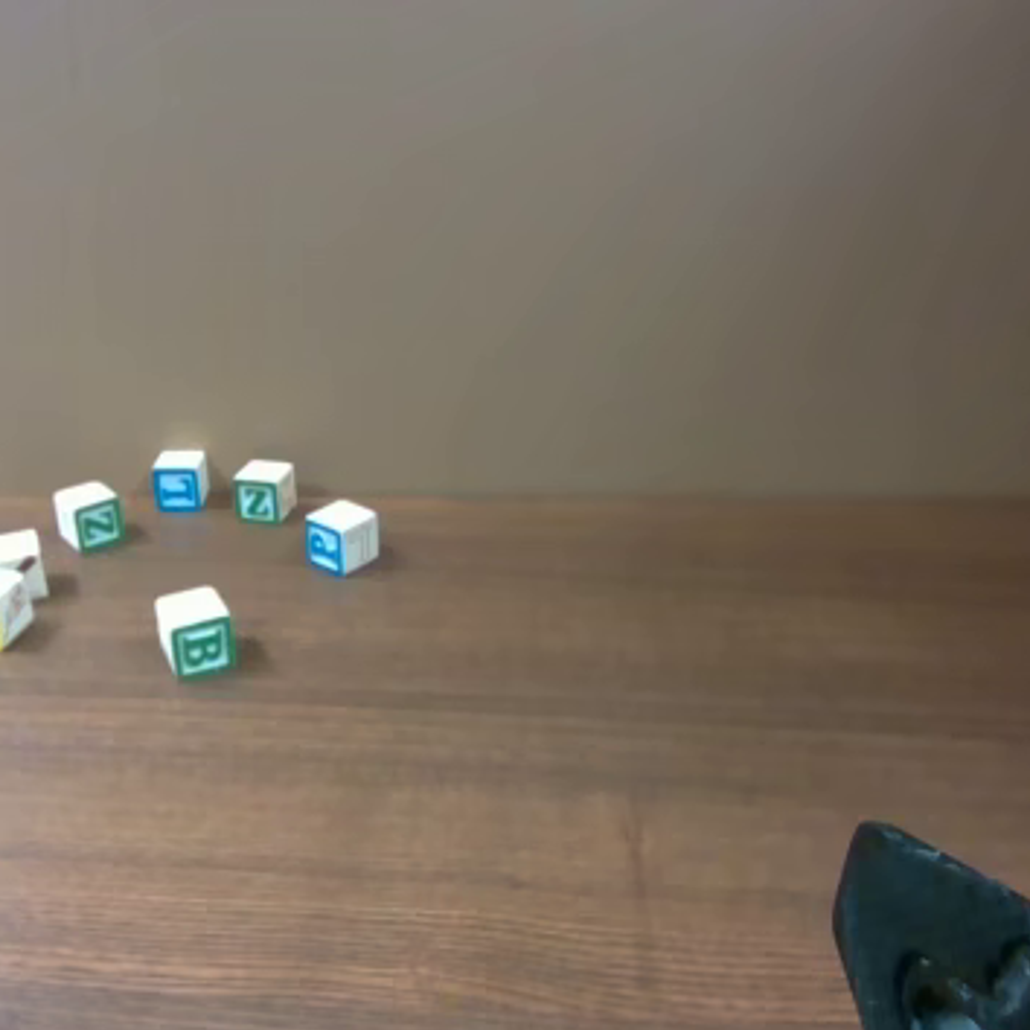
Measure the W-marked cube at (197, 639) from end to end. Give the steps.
True span: about 4.0 cm
Endpoints: (185, 591), (206, 672)
Span in pixels = sqrt((206 - 185)^2 + (672 - 591)^2) = 84 px
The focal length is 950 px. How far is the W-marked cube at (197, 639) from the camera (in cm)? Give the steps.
Distance = focal length * true span / span in pixels = 950 * 4.0 / 84 = 45.2 cm
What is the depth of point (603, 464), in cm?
62.2
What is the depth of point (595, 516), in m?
0.597
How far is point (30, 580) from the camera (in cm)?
51.2
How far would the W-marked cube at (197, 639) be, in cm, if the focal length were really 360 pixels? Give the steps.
Distance = focal length * true span / span in pixels = 360 * 4.0 / 84 = 17.1 cm
